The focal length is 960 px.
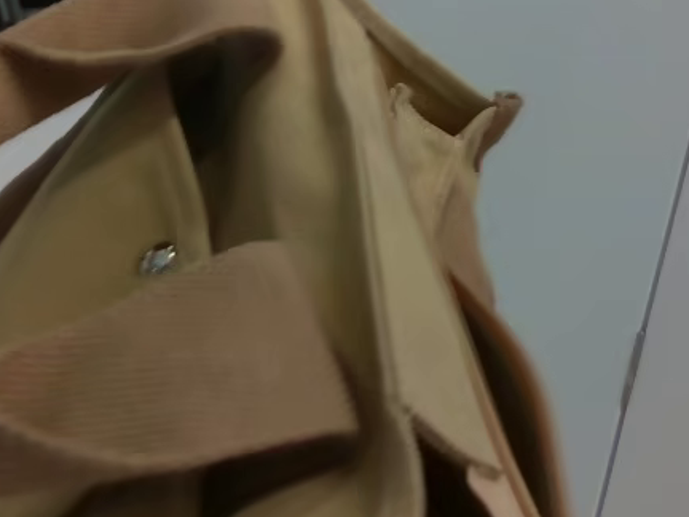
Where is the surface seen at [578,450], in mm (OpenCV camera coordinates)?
(143, 118, 596)

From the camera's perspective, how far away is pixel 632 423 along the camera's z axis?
22.67 inches

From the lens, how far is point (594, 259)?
61.7 cm

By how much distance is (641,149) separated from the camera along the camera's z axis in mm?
611

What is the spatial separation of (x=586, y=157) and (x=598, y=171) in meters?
0.015

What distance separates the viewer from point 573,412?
0.603 meters

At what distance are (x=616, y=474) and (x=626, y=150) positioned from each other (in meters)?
0.203

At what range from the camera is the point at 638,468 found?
0.568 meters

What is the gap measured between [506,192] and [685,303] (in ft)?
0.513

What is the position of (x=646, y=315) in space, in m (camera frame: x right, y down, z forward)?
(0.183, 0.034, 0.586)

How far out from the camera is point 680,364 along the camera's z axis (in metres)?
0.563

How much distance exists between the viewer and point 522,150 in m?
0.676

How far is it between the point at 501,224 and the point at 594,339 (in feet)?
0.366

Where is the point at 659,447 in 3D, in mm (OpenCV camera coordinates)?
(182, 109, 561)

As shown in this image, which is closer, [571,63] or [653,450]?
[653,450]

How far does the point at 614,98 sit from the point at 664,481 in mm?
245

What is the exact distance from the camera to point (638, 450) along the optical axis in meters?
0.569

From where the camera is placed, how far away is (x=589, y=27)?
2.166 ft
